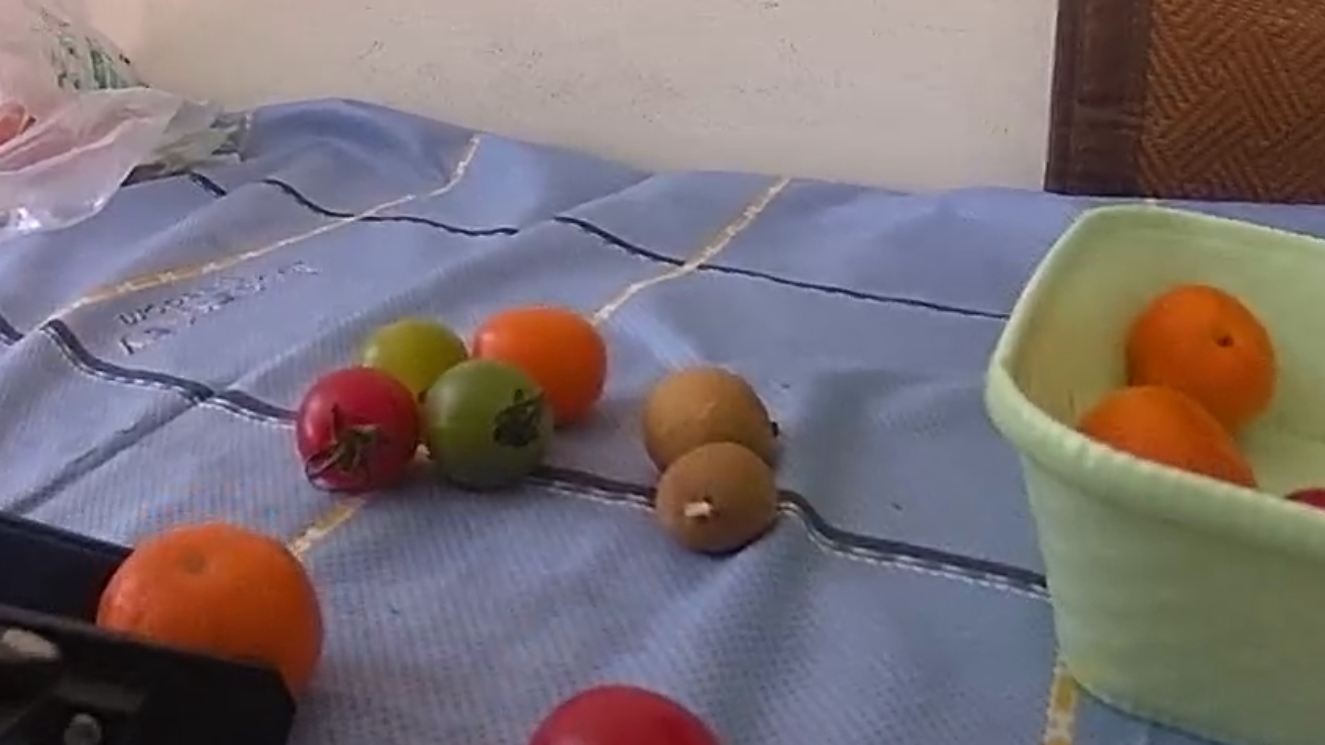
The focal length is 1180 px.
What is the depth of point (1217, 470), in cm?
19.3
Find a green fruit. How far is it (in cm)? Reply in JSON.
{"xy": [488, 420], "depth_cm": 24.5}
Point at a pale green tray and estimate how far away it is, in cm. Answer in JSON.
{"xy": [1273, 624], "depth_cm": 15.3}
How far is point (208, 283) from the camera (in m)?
0.385
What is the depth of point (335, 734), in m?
0.188
